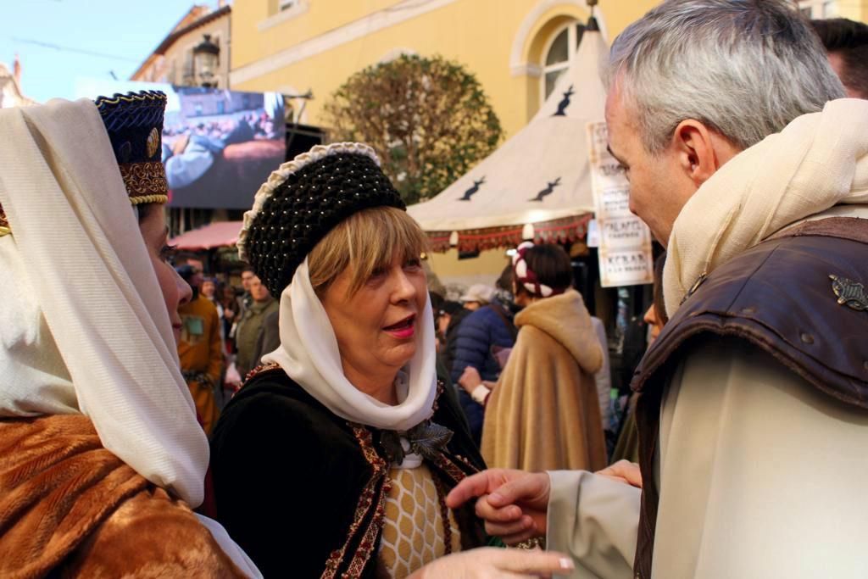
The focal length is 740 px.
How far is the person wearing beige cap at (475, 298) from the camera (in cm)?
632.0
